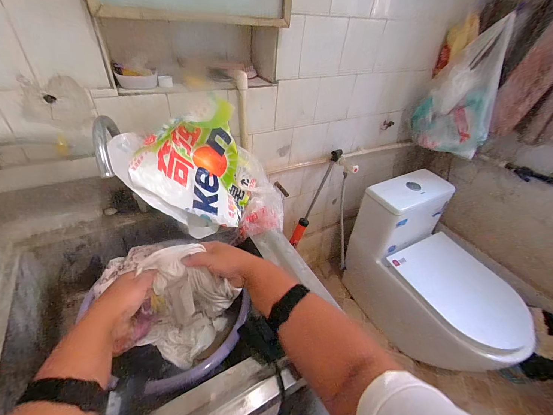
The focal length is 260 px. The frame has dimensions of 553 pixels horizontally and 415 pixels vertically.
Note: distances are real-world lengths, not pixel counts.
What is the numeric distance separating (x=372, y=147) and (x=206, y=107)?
75.0 centimetres

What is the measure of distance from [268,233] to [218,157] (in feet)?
0.762

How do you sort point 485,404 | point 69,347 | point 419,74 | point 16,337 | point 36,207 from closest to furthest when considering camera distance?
1. point 69,347
2. point 16,337
3. point 36,207
4. point 419,74
5. point 485,404

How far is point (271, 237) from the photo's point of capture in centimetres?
61.9

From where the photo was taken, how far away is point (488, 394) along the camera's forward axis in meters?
1.062

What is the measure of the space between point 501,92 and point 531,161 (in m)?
0.380

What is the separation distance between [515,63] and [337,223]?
0.833 meters

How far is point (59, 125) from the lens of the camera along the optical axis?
0.542m

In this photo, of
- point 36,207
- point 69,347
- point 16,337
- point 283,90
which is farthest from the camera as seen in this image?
point 283,90

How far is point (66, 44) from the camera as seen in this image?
48.3 cm

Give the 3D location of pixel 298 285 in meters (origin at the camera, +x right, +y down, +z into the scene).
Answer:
(0.034, 0.122, 0.398)

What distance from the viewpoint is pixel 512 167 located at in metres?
1.018

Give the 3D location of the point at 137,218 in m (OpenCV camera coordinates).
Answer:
(-0.352, 0.028, 0.651)

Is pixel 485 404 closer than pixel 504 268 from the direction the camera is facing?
Yes

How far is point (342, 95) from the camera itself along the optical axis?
2.787ft

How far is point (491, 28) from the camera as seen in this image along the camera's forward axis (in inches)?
29.35

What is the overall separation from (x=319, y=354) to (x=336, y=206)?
2.981ft

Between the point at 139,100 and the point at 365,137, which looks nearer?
the point at 139,100

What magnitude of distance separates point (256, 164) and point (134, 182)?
310 millimetres

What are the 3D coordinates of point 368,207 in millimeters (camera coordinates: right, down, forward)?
(368, -1, 1022)

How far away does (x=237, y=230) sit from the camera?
646 mm

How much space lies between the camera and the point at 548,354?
0.979m

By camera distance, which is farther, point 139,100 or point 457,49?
point 457,49
